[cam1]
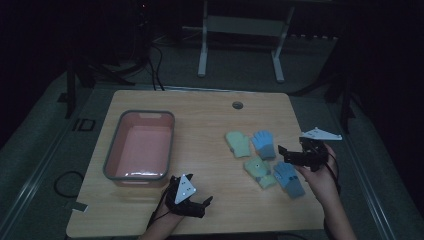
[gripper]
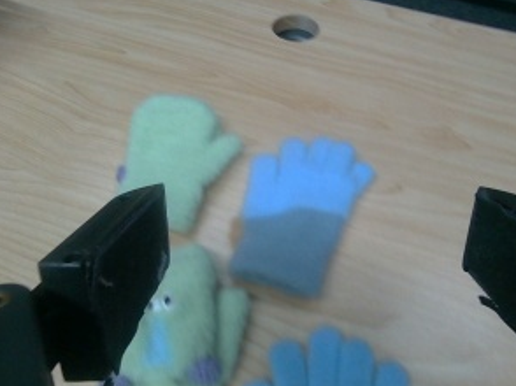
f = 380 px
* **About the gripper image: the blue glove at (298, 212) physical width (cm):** 7.0
